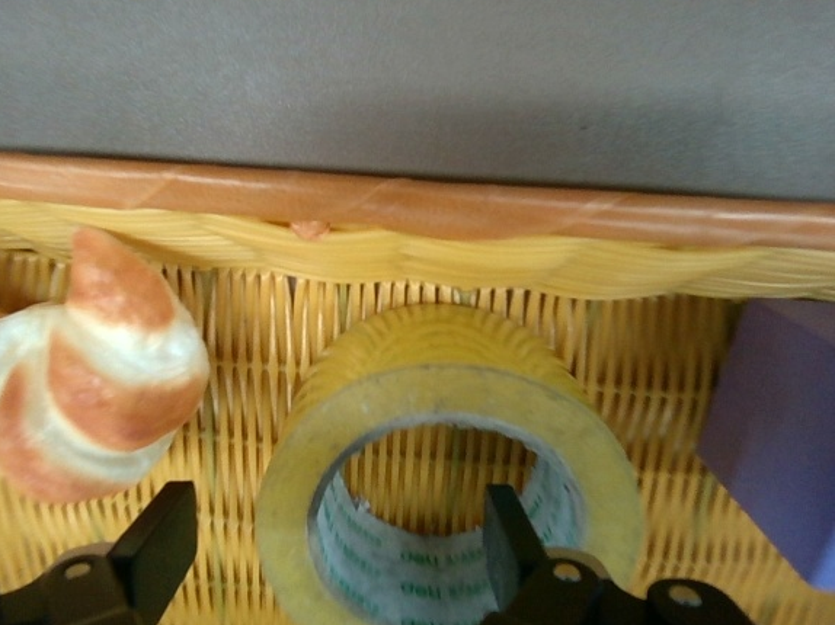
remaining fingertip advance to the tape seen at (x=450, y=464):
50 mm
the tape seen at (x=450, y=464) L/R of the jaws:
Right
